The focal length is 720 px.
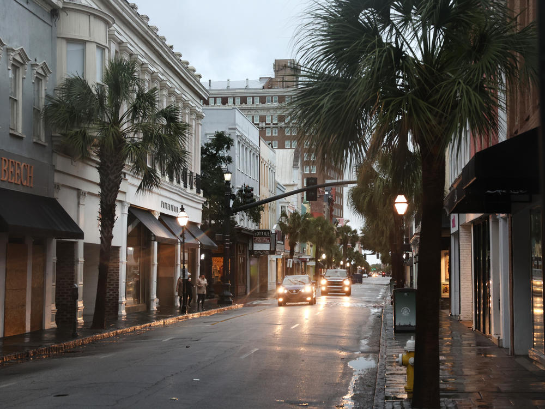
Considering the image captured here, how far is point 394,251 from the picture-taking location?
3216 cm

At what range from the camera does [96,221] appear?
26578 mm

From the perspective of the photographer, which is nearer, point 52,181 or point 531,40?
point 531,40

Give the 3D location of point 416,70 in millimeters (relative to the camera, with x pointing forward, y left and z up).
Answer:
(9094, -1812, 1688)

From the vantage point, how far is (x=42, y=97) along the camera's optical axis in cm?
2189

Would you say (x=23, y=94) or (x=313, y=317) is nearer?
(x=23, y=94)

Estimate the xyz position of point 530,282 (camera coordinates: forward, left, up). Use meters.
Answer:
(14.68, -5.24, -1.58)

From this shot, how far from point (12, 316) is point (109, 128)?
591 cm

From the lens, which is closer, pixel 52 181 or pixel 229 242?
pixel 52 181

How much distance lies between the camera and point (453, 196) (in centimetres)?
1421

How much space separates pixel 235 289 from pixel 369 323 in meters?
27.5

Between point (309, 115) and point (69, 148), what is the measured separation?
608 inches

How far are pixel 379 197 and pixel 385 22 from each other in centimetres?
2274

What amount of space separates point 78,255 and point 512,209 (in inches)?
601

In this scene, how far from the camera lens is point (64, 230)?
21.3 meters

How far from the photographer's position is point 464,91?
8.59 meters

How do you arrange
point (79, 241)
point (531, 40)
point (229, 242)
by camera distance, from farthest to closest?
point (229, 242) > point (79, 241) > point (531, 40)

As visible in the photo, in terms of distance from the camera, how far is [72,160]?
2367 centimetres

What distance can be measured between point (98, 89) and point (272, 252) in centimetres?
4117

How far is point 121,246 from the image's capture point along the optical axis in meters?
28.8

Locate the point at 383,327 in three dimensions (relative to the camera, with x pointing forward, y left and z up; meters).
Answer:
(22.62, -3.49, -3.84)

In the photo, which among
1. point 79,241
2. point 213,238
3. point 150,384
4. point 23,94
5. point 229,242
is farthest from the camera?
point 213,238

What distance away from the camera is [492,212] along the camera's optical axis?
14820 mm
